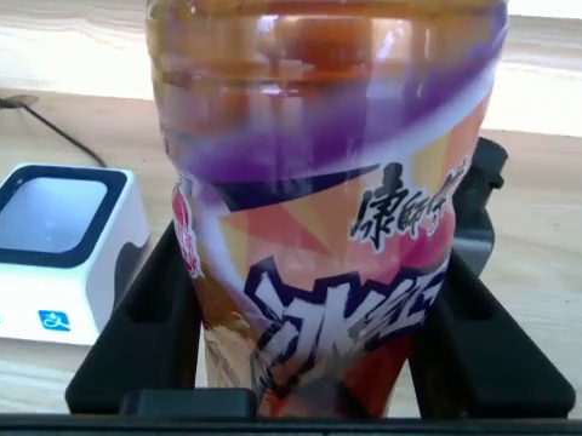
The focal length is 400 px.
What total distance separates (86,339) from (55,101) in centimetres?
41.4

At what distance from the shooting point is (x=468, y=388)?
0.069m

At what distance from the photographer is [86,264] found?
0.225 metres

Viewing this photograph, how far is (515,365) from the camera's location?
0.073m

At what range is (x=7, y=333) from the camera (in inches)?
9.30

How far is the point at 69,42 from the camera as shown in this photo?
49.6 centimetres

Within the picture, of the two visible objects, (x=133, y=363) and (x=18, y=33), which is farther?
(x=18, y=33)

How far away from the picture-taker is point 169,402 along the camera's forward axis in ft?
0.195

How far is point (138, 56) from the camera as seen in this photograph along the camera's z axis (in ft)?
1.654

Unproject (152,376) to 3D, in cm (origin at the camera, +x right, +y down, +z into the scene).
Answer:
(-2.5, 2.8, 6.7)

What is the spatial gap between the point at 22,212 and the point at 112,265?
0.254ft

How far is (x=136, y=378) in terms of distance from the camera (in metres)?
0.066

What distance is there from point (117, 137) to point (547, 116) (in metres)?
0.560

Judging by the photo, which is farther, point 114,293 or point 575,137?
point 575,137

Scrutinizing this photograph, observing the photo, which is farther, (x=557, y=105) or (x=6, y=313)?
(x=557, y=105)

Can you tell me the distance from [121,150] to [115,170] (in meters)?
0.167

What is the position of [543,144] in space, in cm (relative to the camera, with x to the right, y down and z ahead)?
(32.9, -9.6, 52.2)

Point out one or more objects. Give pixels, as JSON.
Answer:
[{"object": "scanner", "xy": [45, 248]}, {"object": "tea bottle", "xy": [330, 181]}]
